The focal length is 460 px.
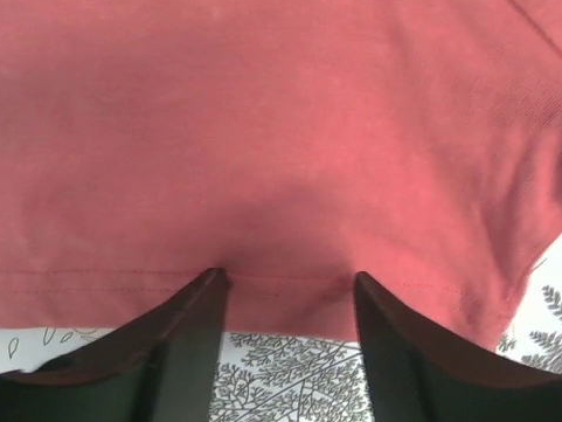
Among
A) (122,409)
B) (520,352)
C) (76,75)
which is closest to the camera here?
(122,409)

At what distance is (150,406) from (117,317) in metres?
0.09

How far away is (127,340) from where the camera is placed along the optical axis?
86 mm

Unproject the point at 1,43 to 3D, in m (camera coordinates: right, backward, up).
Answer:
(-0.071, -0.119, 0.043)

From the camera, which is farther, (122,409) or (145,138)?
(145,138)

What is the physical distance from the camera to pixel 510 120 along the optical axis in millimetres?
142

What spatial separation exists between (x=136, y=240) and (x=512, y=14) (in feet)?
0.42

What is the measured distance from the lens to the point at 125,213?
138 millimetres

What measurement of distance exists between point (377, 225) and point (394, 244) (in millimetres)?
10

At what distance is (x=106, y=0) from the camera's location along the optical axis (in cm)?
11.8

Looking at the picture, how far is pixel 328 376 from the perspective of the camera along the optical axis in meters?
0.17

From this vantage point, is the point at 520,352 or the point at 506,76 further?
the point at 520,352

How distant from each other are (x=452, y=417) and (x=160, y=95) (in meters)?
0.11

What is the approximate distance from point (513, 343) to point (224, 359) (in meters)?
0.11

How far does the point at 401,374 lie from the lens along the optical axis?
8.2 centimetres

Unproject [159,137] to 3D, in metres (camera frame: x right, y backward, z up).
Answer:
(-0.034, -0.132, 0.021)

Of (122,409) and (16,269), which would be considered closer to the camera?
(122,409)

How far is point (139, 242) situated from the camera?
0.467ft

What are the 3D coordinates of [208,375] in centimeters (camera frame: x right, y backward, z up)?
(-1.9, -12.1, -4.4)

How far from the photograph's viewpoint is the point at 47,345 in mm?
155

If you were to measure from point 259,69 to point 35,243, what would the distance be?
85mm

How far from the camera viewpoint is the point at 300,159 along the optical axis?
138 mm

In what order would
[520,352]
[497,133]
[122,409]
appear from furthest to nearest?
1. [520,352]
2. [497,133]
3. [122,409]
